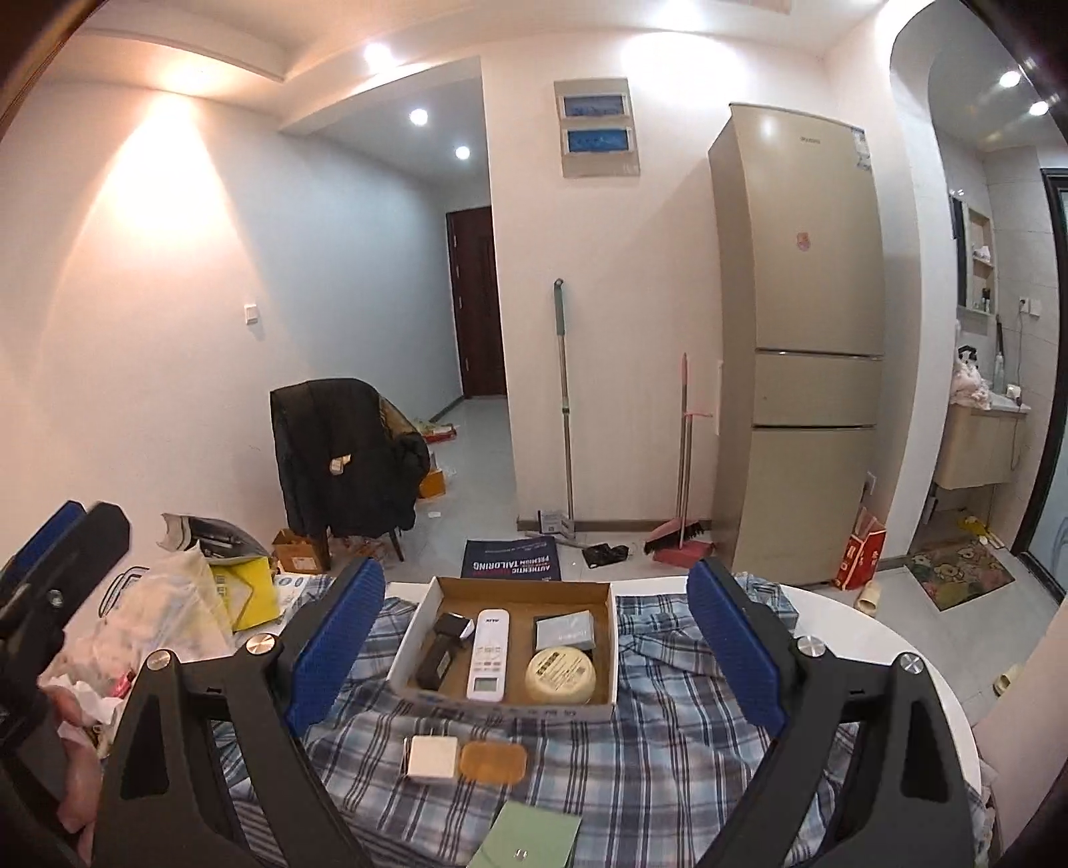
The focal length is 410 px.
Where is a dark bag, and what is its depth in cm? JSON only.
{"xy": [512, 561], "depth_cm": 179.6}
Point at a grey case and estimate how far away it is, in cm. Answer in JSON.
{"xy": [564, 630], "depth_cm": 43.5}
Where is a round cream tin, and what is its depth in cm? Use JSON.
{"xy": [562, 675], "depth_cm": 36.5}
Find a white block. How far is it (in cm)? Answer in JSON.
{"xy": [432, 756], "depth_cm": 29.9}
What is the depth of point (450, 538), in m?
2.03
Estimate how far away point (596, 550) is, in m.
1.80
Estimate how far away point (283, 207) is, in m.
1.75
